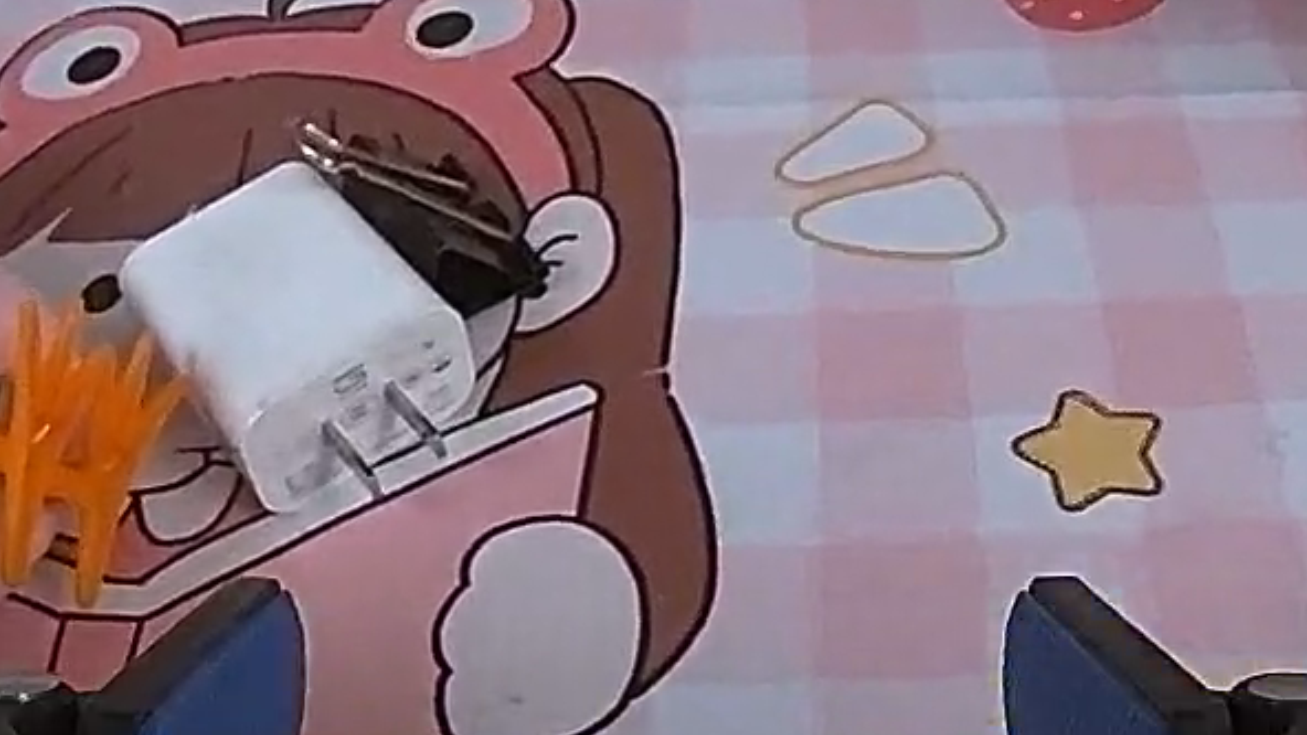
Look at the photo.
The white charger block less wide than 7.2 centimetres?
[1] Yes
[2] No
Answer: [1] Yes
